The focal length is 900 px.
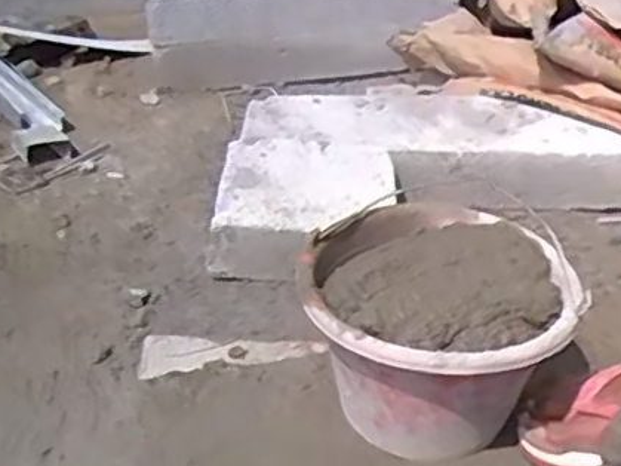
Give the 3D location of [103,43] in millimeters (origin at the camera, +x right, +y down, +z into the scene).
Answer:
(-420, -382, 1805)

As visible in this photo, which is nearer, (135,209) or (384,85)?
(135,209)

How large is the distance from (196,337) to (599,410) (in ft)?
1.571

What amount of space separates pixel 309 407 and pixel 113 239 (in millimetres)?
495

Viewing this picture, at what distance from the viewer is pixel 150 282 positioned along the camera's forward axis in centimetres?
119.1

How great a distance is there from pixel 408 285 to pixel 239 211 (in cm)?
41.6

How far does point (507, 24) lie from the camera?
1539mm

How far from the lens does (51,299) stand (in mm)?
1150

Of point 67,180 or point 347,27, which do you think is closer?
point 67,180

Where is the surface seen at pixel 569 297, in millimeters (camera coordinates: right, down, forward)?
(224, 56, 780)

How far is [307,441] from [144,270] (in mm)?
450

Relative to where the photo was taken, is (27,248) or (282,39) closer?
(27,248)

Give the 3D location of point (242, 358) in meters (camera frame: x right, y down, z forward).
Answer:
(-0.081, 0.148, 1.058)

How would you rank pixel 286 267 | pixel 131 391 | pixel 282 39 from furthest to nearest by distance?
pixel 282 39, pixel 286 267, pixel 131 391

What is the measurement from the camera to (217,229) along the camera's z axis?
1143 millimetres

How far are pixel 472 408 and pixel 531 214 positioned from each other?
1.836ft

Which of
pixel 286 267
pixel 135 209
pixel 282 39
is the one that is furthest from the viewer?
pixel 282 39

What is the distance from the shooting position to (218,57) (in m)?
1.644

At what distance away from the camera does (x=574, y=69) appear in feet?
4.425

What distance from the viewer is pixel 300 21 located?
1.648 metres

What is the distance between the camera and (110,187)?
4.584 ft

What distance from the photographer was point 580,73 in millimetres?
1357

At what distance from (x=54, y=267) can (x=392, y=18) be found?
0.806 m
